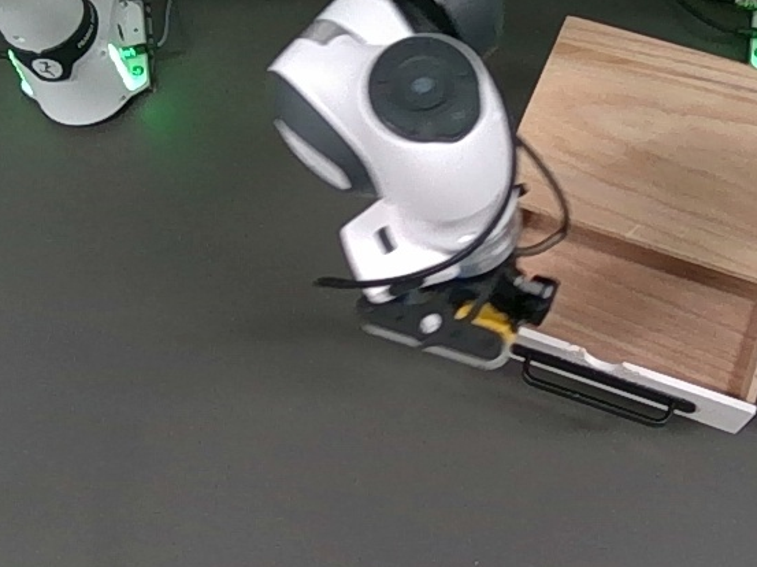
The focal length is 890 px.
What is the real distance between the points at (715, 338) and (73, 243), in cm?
83.8
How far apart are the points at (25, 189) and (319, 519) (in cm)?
63.0
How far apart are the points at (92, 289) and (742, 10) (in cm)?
99.1
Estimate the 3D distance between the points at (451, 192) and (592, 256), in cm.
50.9
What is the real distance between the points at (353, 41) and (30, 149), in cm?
88.6
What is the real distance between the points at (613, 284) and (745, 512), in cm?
30.8
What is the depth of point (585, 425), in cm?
108.2
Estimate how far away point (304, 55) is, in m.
0.565
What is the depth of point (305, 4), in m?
1.320
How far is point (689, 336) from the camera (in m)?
0.984
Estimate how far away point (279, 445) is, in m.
1.092
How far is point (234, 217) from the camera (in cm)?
120.8
